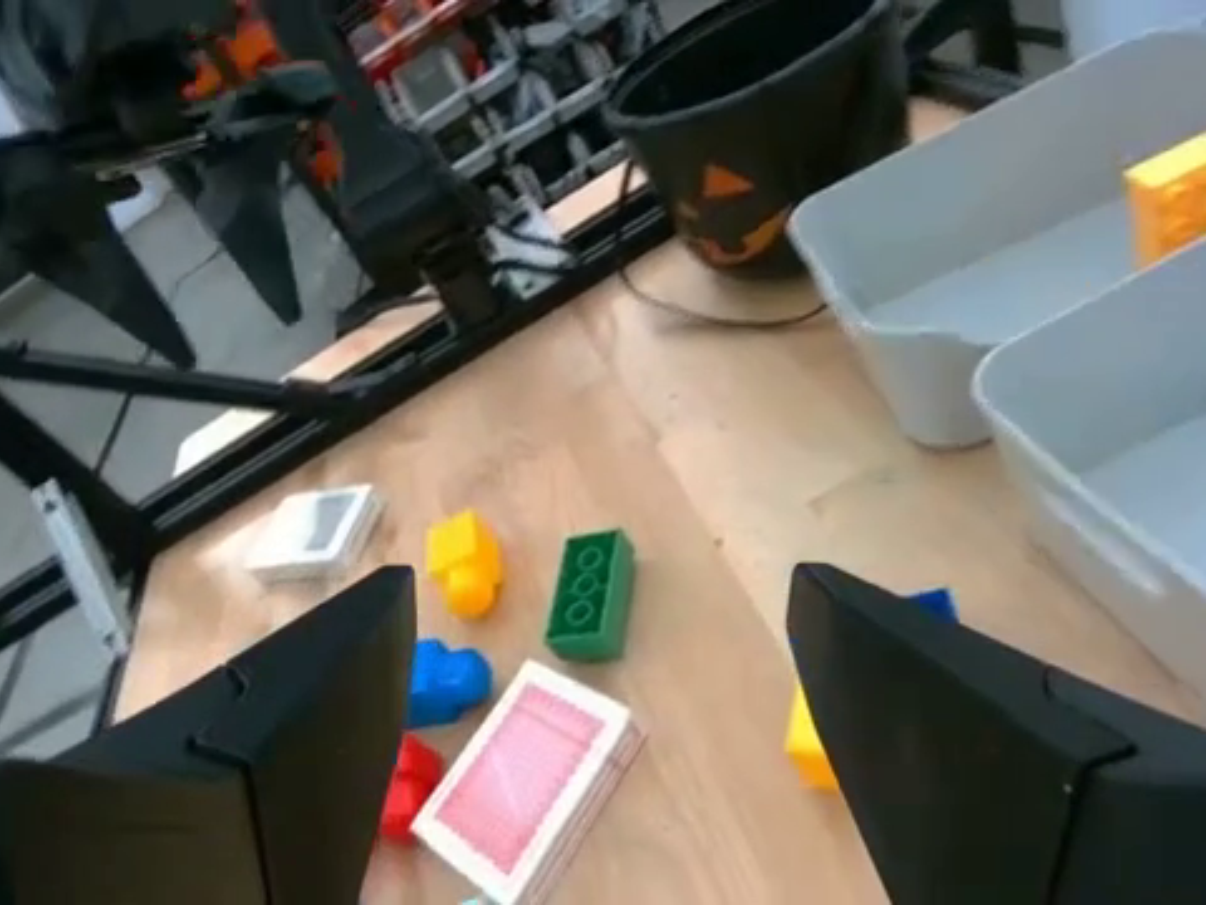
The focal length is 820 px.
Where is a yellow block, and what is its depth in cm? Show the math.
Pixel: (463, 551)
Endpoints: (435, 579), (497, 552)
Size in pixels = sqrt((497 - 435)^2 + (579 - 552)^2) = 68 px
Actual size: about 3.7 cm
Distance = focal length * actual size / size in pixels = 820 * 3.7 / 68 = 44.6 cm
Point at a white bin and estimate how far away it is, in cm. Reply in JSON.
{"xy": [961, 240], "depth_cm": 43.4}
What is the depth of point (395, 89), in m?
2.063
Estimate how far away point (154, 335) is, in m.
0.302
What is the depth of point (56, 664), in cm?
243.6
